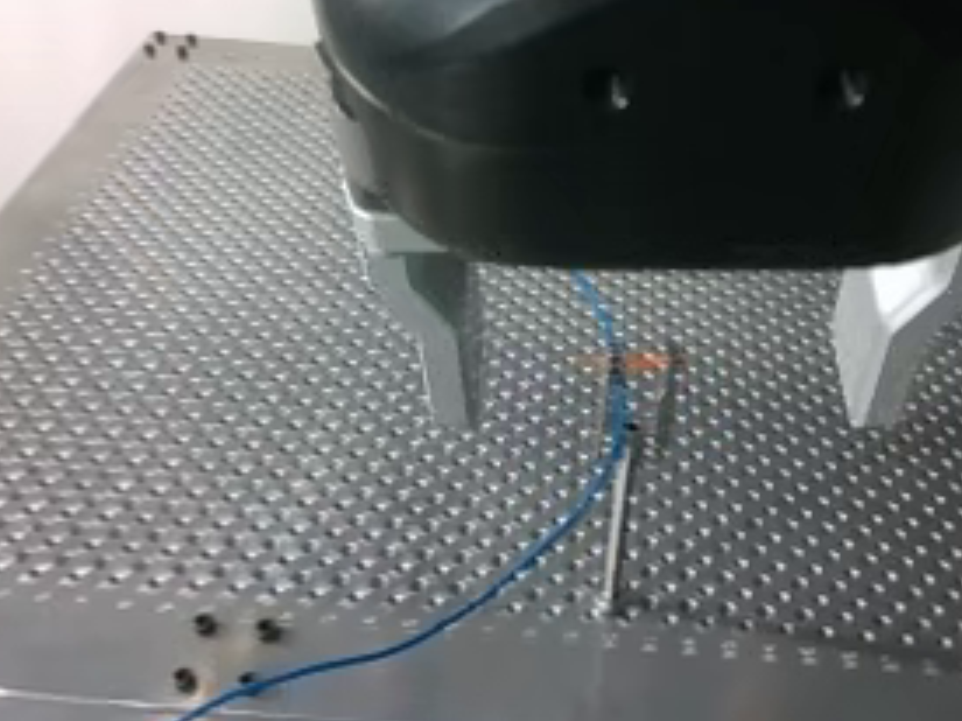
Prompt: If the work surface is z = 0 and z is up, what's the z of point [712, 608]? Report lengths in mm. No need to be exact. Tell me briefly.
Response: It's 0 mm up.

